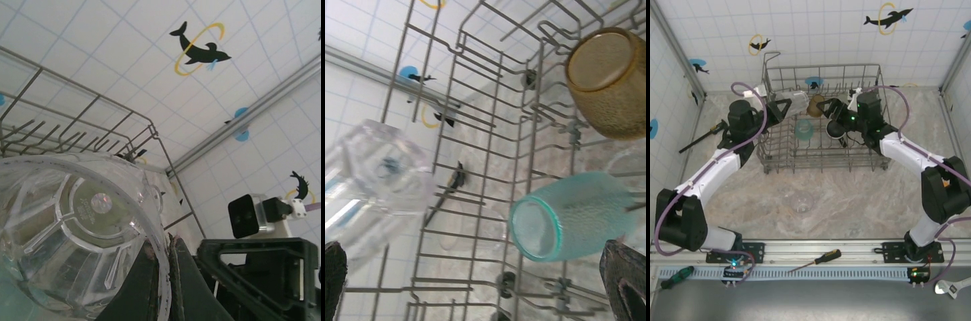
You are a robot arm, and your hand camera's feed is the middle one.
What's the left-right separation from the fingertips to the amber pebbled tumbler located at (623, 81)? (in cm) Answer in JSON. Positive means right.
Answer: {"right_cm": 10.1}
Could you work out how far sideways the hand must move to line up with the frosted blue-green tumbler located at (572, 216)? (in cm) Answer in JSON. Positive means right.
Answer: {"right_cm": 7.8}
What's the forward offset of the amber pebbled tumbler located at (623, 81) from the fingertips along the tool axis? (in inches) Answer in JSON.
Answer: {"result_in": 4.4}
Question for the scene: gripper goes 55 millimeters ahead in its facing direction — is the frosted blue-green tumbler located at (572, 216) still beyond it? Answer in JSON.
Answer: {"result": true}
